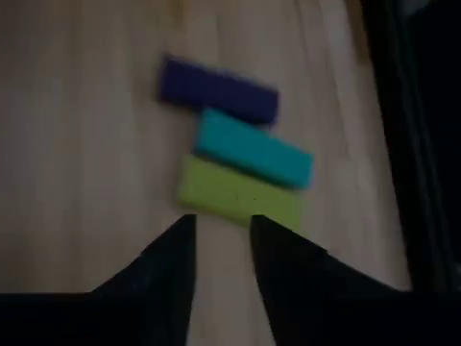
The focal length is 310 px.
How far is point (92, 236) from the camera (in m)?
0.159
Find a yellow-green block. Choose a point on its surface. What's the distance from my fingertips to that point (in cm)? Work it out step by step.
Where the fingertips would meet: at (225, 228), depth ≈ 10.9 cm
Yellow-green block: at (218, 190), depth ≈ 17.0 cm
Forward = object depth - fingertip depth = 17.0 - 10.9 = 6.1 cm
Right of the fingertips ≈ 0.2 cm
Down from the fingertips ≈ -1.0 cm
Straight-line distance = √(forward² + right² + down²) = √(6.1² + 0.2² + (-1.0)²) = 6.2 cm
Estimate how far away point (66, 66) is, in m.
0.168
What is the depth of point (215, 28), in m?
0.203
